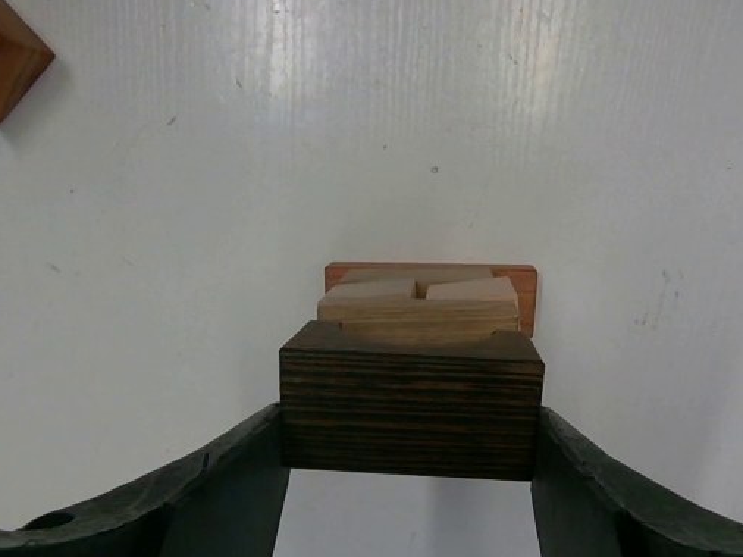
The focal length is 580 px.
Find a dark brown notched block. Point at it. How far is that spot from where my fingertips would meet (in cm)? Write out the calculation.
Where the fingertips would meet: pixel (409, 416), depth: about 14.9 cm
Dark brown notched block: pixel (375, 407), depth: about 13.1 cm
Forward = object depth - fingertip depth = 13.1 - 14.9 = -1.8 cm
Right of the fingertips: about -0.7 cm
Down from the fingertips: about -0.4 cm
Total distance = sqrt(forward^2 + right^2 + down^2) = sqrt((-1.8)^2 + (-0.7)^2 + (-0.4)^2) = 2.0 cm
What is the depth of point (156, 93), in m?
0.237
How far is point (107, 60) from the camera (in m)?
0.234
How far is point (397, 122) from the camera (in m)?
0.236
